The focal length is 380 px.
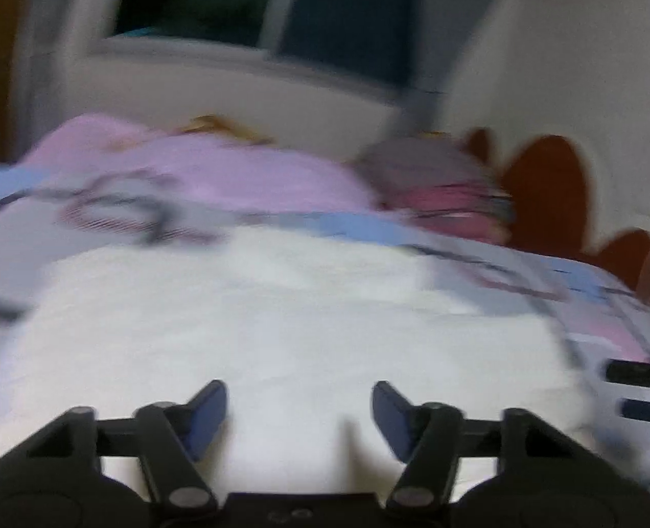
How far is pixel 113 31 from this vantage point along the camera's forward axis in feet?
4.55

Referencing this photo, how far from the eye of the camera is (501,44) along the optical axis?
5.879ft

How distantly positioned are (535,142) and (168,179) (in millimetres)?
1613

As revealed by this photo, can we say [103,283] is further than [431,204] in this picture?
No

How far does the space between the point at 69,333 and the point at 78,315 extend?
1.8 cm

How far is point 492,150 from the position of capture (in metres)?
1.80

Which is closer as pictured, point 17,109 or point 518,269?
point 518,269

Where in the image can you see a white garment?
(286,310)

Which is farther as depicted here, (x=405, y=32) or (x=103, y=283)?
(x=405, y=32)

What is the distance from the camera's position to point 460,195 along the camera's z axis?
1461 millimetres

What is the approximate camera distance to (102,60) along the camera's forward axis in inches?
55.94

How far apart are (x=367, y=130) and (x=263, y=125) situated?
550mm

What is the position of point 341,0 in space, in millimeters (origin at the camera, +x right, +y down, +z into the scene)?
(99, -1350, 1601)

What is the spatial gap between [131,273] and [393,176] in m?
1.42

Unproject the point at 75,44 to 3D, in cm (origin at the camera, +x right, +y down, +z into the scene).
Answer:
(-117.3, -111.0, 132.2)

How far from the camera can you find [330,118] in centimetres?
188.8

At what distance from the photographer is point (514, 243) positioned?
1.58m

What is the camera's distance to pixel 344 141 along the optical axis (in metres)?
1.96
